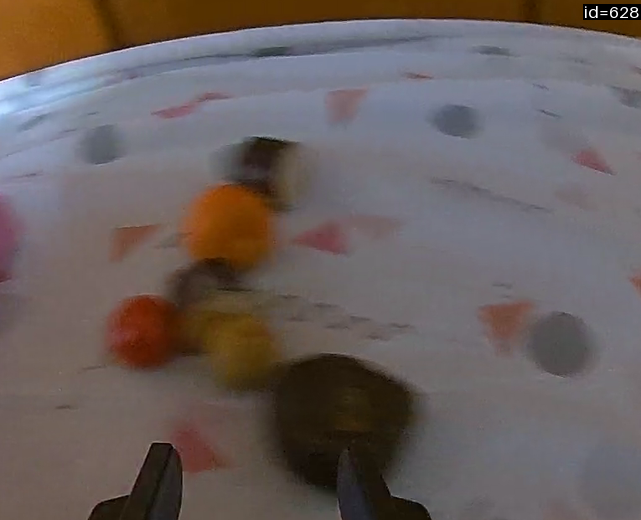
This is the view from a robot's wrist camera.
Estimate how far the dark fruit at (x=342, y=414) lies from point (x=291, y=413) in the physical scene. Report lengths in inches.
0.6 inches
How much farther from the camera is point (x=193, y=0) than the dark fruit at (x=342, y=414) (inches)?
10.2 inches
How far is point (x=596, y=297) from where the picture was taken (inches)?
8.3 inches
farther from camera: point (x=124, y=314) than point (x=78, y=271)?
No
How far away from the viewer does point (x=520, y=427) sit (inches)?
6.6 inches
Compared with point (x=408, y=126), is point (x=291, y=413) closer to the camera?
Yes
